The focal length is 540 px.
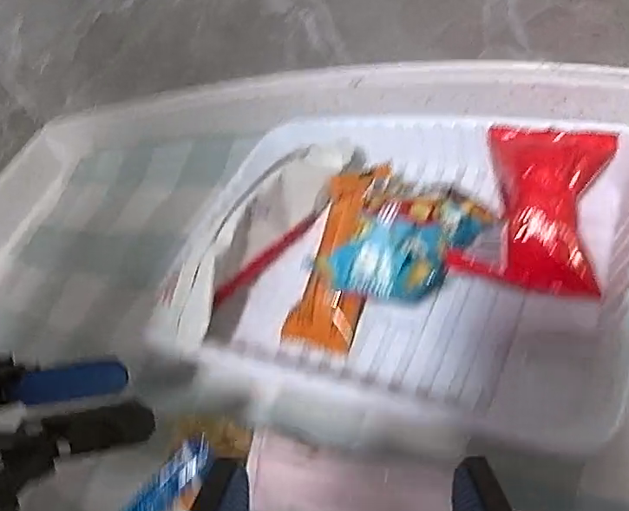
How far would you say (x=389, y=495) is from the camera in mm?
200

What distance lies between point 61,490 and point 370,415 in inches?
8.29

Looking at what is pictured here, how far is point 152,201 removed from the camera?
0.465 m

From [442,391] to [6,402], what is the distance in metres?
0.207

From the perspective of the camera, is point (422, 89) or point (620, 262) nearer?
point (620, 262)

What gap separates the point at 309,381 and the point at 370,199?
4.03 inches

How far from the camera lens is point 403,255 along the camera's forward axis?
24.4cm

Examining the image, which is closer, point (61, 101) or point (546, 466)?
point (546, 466)

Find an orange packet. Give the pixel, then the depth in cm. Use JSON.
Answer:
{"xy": [334, 304], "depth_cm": 27.8}

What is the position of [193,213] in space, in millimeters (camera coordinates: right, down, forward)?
(-98, -35, 423)

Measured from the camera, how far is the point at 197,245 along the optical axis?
1.007ft

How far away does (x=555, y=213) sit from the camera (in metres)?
0.224

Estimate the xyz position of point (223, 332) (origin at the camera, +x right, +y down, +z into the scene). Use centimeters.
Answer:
(-5.6, 4.6, 31.9)

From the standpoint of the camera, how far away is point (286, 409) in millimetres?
265

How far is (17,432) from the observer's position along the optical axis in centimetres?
15.9

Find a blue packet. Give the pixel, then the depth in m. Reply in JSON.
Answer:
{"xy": [390, 252], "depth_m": 0.251}

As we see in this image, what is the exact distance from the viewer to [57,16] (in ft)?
1.443

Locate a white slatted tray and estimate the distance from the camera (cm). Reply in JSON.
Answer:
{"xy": [623, 375], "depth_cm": 17.5}

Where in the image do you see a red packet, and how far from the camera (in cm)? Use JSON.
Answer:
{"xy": [550, 218], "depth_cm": 22.4}

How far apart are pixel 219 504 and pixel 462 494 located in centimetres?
5.1

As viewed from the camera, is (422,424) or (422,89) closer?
(422,424)
